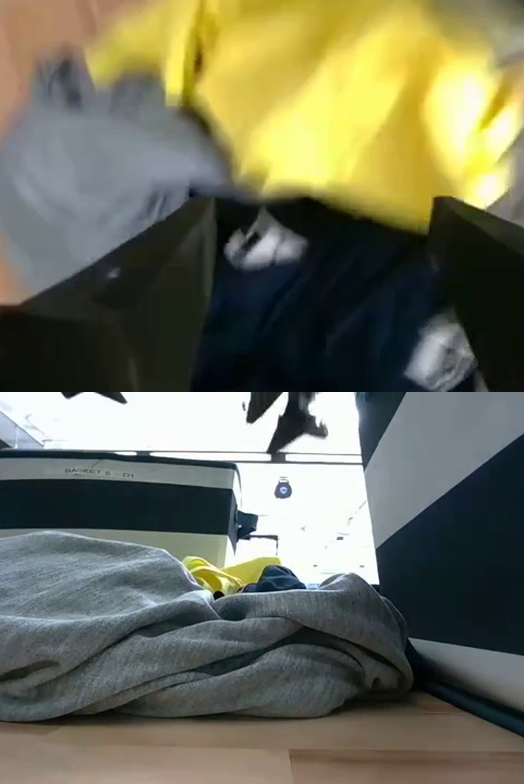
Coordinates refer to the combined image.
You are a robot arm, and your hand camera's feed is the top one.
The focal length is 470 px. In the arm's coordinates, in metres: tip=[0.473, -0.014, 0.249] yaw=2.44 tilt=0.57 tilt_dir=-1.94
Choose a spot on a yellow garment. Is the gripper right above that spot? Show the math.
Yellow garment: at (324, 92)
Going straight down, the gripper lands at: (368, 216)
Error right in the picture ~ -0.022 m
Error up in the picture ~ 0.071 m
Picture right, in the arm's axes = (cos(yaw), sin(yaw)) = (cos(2.44), sin(2.44)) = (-0.764, 0.645)
Picture up, in the arm's axes = (-sin(yaw), cos(yaw)) = (-0.645, -0.764)
Move = error right * picture right + error up * picture up = -0.022 * (-0.764, 0.645) + 0.071 * (-0.645, -0.764) = (-0.029, -0.068) m
New position = tip + move = (0.473, -0.014) + (-0.029, -0.068) = (0.444, -0.082) m
Length of the move = sqrt((-0.029)**2 + (-0.068)**2) = 0.074 m
Lined up (within 0.02 m)? 0.074 >= 0.02, so no
